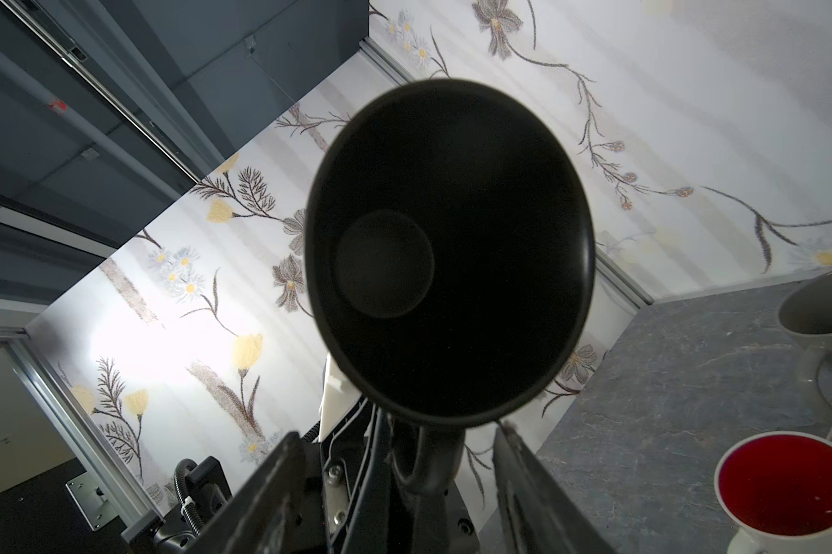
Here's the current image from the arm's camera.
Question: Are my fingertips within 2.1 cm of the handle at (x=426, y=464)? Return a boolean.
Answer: True

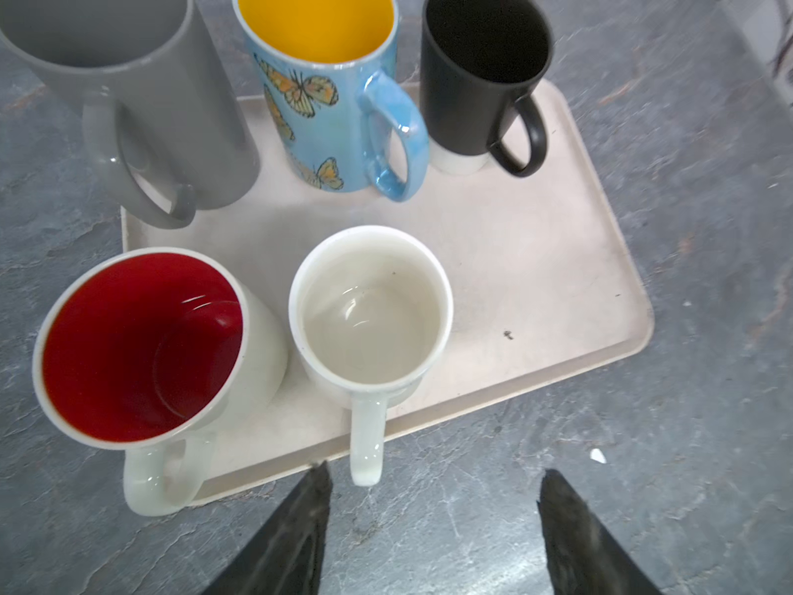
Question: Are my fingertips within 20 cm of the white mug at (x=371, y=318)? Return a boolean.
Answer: True

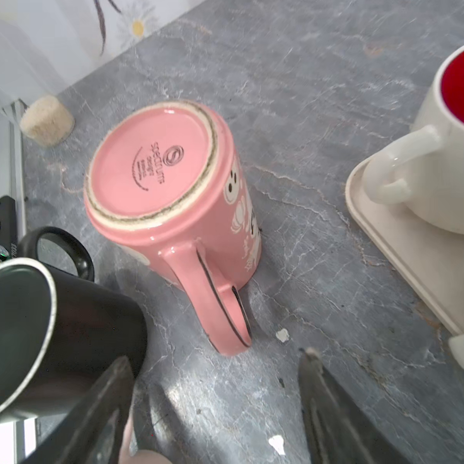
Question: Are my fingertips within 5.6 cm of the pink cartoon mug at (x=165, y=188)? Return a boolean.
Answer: False

